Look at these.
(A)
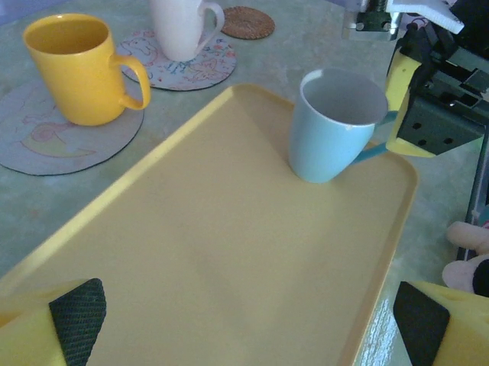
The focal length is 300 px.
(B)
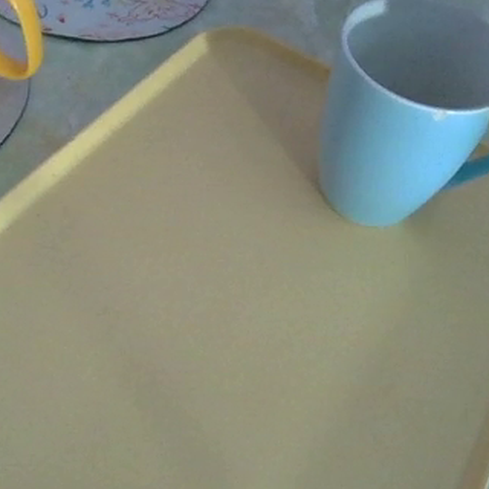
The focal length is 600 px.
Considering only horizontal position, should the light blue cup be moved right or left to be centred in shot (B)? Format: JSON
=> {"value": "left"}
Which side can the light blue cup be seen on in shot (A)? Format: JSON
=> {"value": "right"}
